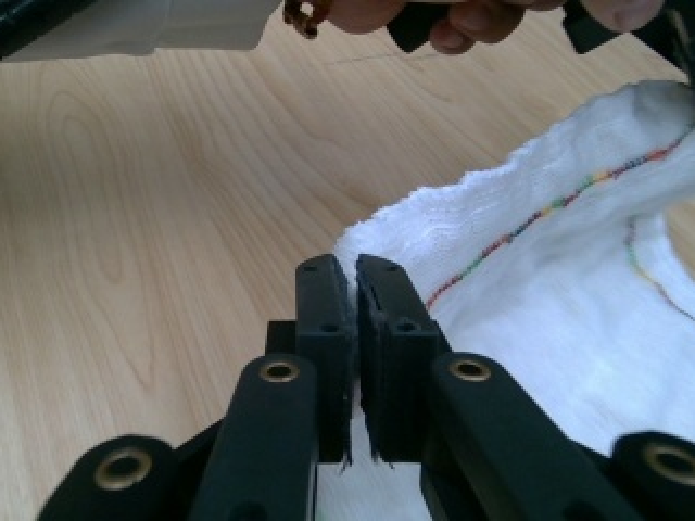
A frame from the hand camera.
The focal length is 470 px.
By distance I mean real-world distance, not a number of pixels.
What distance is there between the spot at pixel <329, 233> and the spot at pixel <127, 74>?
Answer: 15.2 centimeters.
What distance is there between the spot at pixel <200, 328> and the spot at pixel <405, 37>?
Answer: 14.1 centimeters.
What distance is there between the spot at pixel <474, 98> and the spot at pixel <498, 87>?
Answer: 2.8 centimeters.
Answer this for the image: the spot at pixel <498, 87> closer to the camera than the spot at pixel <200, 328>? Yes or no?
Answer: No.
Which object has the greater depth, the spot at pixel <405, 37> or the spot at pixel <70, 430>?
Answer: The spot at pixel <405, 37>.
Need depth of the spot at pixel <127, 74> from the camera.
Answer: 25.8 centimeters.
